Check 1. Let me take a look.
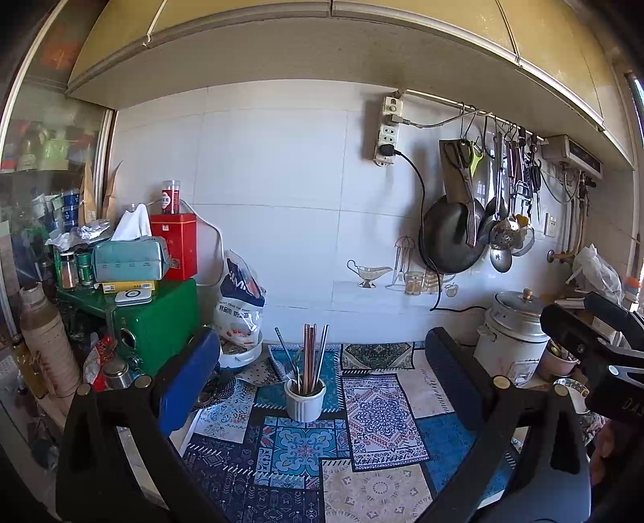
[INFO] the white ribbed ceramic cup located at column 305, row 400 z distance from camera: 462mm
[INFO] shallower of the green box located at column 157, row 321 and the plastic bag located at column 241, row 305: the green box
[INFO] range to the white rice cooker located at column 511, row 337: 518mm
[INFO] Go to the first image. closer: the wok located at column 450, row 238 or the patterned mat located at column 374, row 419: the patterned mat
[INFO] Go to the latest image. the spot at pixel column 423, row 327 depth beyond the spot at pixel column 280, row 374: 120mm
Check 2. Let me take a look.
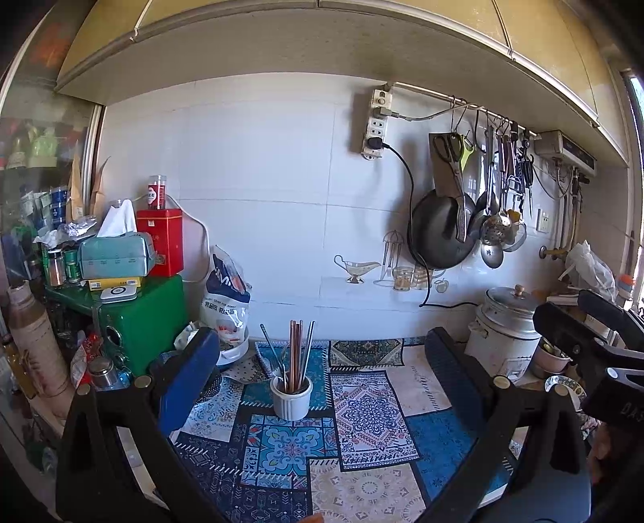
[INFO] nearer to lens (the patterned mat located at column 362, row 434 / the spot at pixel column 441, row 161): the patterned mat located at column 362, row 434
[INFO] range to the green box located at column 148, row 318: 476mm
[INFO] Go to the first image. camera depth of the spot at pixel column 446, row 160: 568mm
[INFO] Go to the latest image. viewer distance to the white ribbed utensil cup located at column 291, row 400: 454mm
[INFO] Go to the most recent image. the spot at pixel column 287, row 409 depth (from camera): 464mm
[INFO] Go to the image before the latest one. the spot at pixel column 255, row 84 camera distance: 584mm
